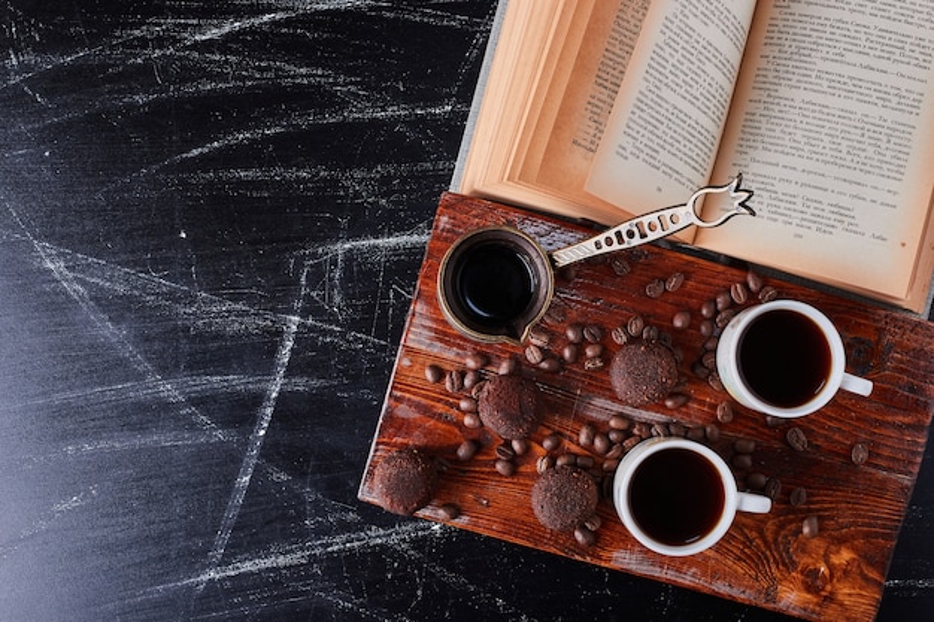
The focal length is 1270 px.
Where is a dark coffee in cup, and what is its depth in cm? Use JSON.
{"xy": [784, 358], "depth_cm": 67.5}
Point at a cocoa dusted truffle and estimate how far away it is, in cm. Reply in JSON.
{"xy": [405, 481], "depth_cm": 67.3}
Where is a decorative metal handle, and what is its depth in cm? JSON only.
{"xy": [657, 225], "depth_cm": 62.4}
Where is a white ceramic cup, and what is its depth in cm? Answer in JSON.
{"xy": [788, 367], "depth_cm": 67.3}
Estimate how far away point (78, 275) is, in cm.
78.2
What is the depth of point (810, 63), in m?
0.71
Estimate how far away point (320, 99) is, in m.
0.79
